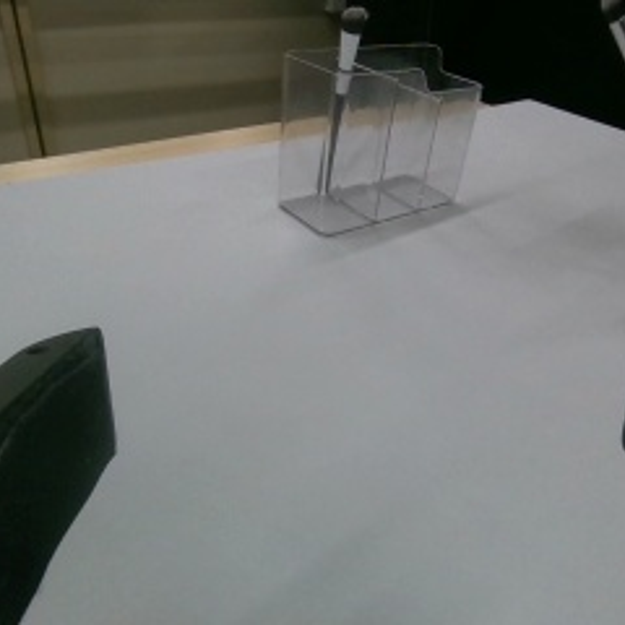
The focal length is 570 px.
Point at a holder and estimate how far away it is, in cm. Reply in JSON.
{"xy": [376, 141], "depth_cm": 34.2}
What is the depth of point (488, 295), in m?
0.323
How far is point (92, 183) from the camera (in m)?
0.402
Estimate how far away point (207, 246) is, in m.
0.343
